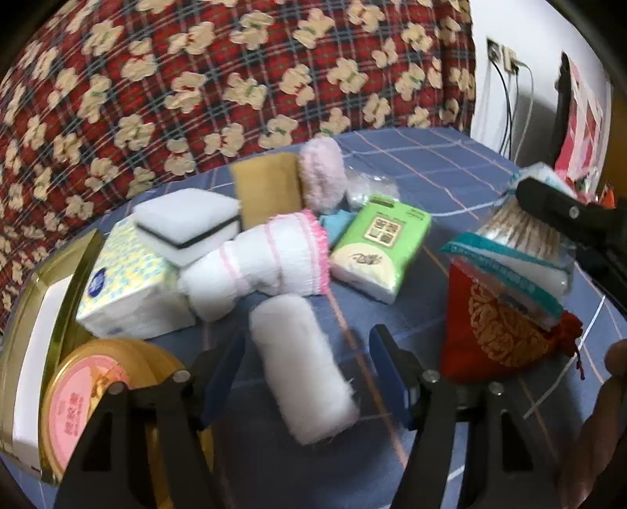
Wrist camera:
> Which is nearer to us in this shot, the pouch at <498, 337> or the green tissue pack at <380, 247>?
pouch
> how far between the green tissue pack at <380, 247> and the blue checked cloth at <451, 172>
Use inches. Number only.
9.0
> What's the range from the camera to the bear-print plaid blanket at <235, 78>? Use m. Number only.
0.282
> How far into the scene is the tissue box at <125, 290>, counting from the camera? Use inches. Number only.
4.6
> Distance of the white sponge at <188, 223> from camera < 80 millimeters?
no
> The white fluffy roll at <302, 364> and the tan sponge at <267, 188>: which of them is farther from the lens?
tan sponge
